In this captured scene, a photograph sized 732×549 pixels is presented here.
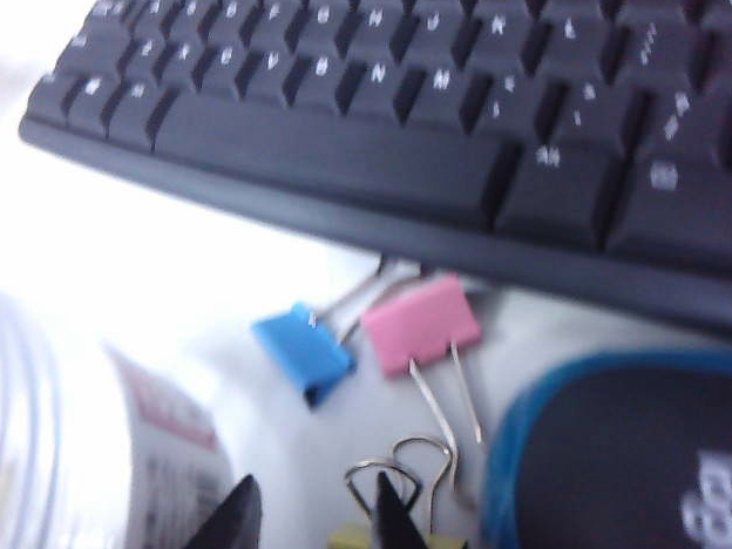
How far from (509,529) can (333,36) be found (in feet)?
0.465

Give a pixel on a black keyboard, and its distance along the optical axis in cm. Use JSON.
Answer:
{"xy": [459, 124], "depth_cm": 13.5}

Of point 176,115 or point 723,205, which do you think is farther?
point 176,115

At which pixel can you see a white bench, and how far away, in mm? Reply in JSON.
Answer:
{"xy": [155, 251], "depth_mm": 177}

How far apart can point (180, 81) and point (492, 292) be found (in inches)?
4.96

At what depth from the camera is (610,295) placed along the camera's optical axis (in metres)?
0.112

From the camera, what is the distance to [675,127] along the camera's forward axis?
11.6 centimetres

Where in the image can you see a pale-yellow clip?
(354, 542)

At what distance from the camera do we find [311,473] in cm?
12.5

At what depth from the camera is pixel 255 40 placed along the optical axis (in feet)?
0.581

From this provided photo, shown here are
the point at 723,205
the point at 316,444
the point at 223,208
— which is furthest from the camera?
the point at 223,208

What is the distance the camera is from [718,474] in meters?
0.071

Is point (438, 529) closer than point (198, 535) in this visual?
No

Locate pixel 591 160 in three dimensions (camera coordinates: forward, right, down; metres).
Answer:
(0.118, 0.050, -0.025)

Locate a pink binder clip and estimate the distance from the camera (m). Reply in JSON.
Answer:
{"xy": [421, 325], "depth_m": 0.127}

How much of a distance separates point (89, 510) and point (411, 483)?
6.5 cm

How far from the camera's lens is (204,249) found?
0.171 m

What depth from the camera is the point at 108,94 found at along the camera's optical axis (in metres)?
0.189

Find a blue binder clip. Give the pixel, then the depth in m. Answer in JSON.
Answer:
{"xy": [303, 351], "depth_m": 0.133}

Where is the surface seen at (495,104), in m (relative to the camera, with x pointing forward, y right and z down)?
(0.134, 0.033, -0.043)

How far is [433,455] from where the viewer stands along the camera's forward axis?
119 mm
